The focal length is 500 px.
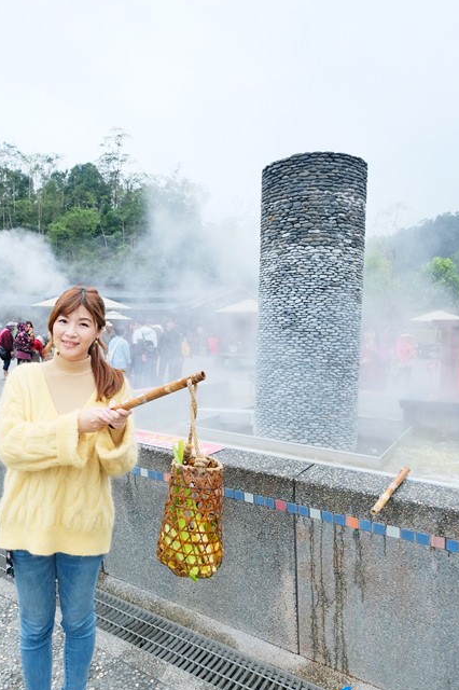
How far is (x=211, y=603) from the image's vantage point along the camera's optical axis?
2.81m

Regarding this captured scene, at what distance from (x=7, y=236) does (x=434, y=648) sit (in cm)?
5115

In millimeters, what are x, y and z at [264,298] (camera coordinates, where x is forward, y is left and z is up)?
(6893, -458, 659)

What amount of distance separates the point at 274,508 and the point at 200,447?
0.52m

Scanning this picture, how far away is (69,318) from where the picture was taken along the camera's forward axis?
176 centimetres

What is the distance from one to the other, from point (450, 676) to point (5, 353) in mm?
12334

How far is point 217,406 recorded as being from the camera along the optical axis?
988 cm

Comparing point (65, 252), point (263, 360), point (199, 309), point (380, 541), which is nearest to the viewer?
point (380, 541)

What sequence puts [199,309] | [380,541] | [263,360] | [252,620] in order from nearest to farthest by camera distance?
[380,541], [252,620], [263,360], [199,309]

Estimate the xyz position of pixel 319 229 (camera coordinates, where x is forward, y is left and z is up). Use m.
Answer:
(6.46, -1.13, 1.50)

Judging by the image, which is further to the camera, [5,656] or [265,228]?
[265,228]

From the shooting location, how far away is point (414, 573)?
2173mm

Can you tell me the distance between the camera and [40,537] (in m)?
1.72

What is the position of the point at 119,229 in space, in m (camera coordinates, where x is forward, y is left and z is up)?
(56.74, 13.09, 13.69)

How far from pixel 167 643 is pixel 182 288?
148ft

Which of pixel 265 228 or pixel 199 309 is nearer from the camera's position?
pixel 265 228

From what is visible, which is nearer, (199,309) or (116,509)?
(116,509)

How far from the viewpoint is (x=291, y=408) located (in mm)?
6589

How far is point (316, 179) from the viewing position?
649cm

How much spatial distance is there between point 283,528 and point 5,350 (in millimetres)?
11791

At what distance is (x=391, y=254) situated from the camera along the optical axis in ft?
205

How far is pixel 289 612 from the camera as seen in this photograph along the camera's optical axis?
255cm

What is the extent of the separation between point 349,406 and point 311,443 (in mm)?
695
